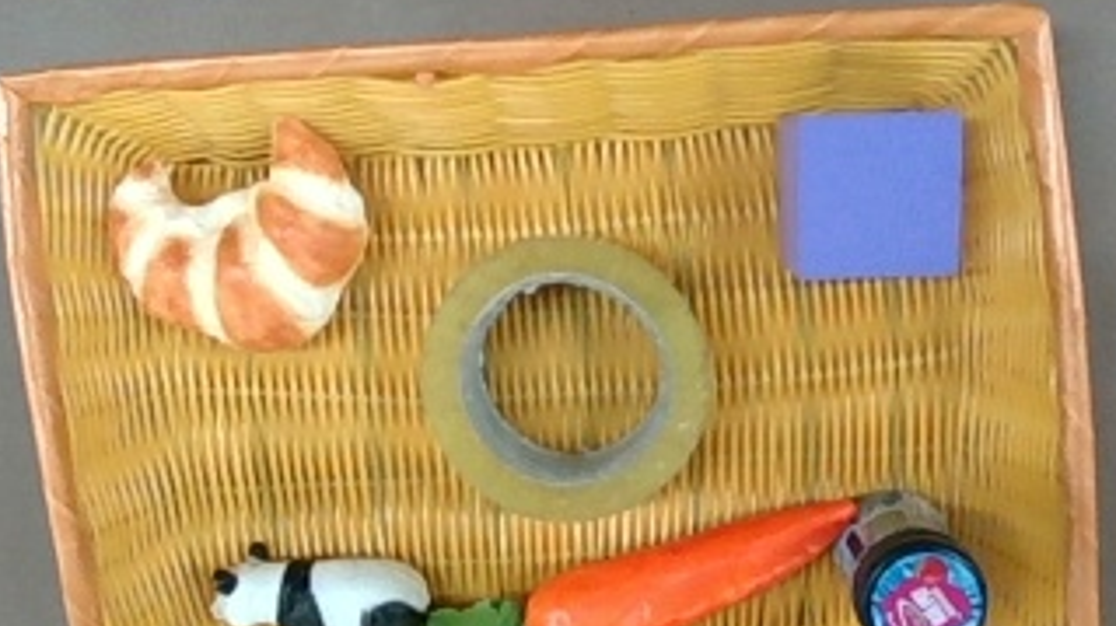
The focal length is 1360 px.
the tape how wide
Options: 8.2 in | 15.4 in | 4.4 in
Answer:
4.4 in
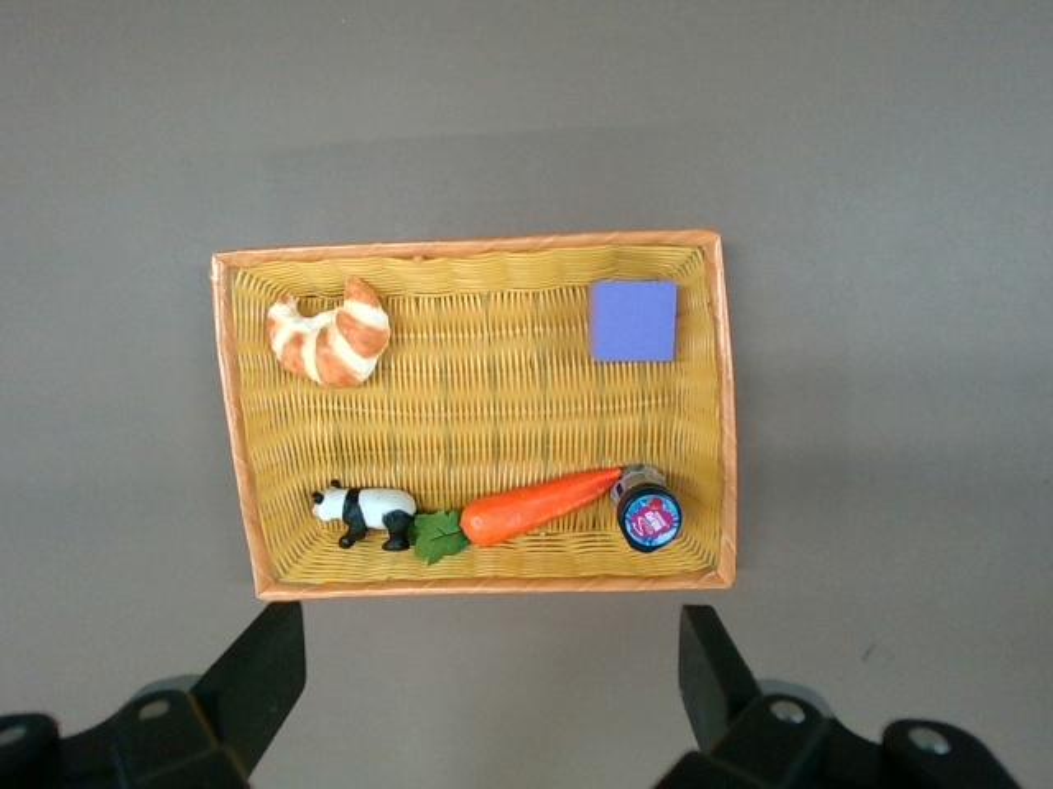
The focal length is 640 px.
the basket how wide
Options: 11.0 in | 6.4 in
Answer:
11.0 in
